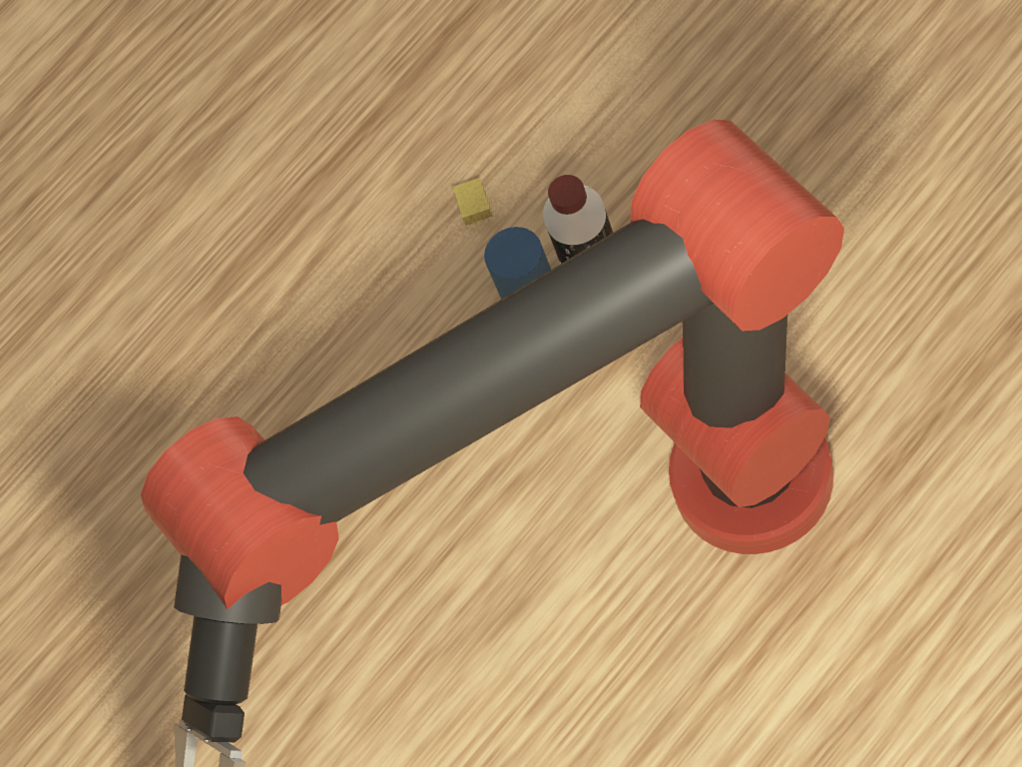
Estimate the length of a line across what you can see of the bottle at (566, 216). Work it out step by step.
Real size ≈ 5.0 cm
Endpoints: (546, 225), (603, 203)
Size in the image = √((603 − 546)² + (225 − 203)²) = 61 px
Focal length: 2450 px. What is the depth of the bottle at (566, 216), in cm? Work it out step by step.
Depth = focal length × real size ÷ size in the image = 2450 × 5.0 ÷ 61 = 200.8 cm
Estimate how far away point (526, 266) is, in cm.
200.3
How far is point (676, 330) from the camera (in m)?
2.044
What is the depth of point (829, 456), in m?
1.933
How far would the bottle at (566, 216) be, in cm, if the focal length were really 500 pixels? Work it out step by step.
Depth = focal length × real size ÷ size in the image = 500 × 5.0 ÷ 61 = 41.0 cm
